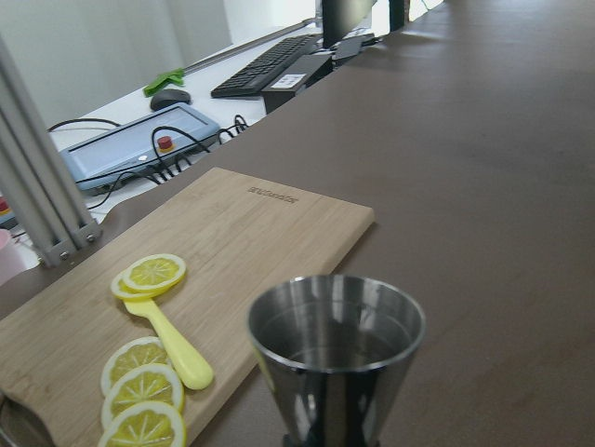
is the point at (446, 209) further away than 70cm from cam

No.

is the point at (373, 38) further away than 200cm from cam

No.

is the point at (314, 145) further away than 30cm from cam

Yes.

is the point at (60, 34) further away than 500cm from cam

No.

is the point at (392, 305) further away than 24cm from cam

No.

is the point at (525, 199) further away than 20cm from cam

Yes.

